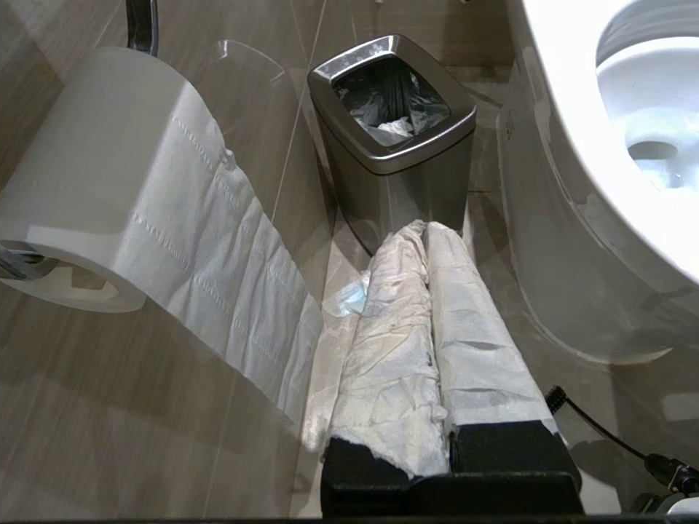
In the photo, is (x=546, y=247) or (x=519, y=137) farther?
(x=519, y=137)

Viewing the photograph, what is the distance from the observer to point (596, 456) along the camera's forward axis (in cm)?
66.2

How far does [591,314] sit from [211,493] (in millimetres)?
546

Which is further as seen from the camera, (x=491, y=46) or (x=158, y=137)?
(x=491, y=46)

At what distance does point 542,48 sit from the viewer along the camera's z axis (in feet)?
1.591

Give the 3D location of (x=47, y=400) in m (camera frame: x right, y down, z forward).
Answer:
(-0.167, 0.077, 0.265)

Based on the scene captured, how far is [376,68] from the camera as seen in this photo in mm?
724

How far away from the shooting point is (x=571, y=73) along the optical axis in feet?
1.519

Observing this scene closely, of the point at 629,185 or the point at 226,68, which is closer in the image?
the point at 629,185

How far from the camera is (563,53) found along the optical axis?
0.476 metres

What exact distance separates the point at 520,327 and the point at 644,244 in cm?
43.5

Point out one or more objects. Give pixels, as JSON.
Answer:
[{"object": "steel waste bin", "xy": [391, 130]}]

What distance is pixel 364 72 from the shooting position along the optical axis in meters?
0.721

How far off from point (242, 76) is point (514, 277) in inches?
22.41

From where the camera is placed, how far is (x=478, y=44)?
1079 millimetres

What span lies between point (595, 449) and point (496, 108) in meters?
0.730

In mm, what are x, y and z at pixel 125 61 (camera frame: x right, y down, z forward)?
(-100, -90, 216)

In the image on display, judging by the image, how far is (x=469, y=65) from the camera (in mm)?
1132
